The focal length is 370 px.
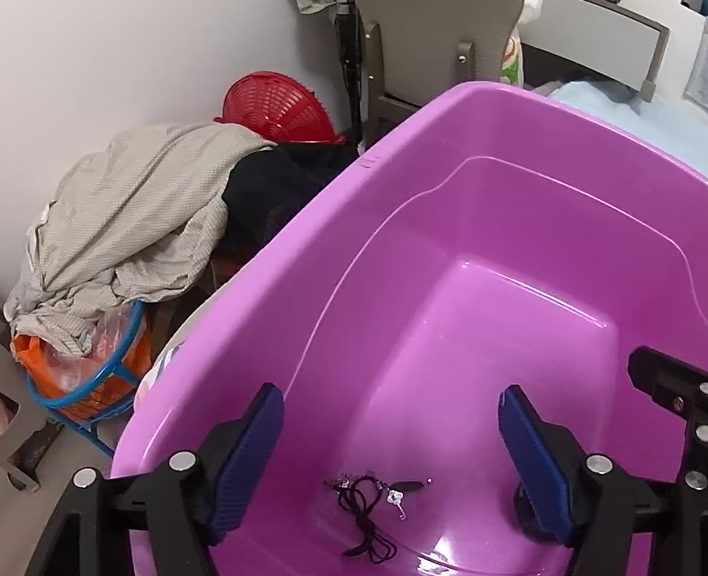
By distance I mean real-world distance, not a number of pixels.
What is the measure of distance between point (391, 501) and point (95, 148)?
3.361ft

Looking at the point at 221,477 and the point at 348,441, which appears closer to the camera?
the point at 221,477

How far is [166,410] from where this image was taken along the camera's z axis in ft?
0.323

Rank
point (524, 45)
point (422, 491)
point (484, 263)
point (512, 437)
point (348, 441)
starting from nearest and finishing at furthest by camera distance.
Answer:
point (512, 437)
point (422, 491)
point (348, 441)
point (484, 263)
point (524, 45)

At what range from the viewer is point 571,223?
276 mm

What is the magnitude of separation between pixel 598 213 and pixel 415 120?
0.182 metres

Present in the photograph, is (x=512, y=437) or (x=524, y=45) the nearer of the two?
(x=512, y=437)

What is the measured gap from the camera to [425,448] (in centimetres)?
25.6

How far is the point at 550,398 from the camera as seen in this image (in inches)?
10.65

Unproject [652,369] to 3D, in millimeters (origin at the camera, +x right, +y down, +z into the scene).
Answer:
(114, 31, 103)

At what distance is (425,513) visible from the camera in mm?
226

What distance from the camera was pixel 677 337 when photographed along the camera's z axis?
0.196 metres

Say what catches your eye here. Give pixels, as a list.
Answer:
- black necklace (366, 520)

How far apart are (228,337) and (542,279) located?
0.316 m

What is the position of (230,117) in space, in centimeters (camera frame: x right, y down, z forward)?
(-35.5, -47.2, 90.5)

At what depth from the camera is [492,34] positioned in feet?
1.810

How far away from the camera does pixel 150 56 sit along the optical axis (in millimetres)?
710

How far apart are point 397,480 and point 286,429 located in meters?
0.117
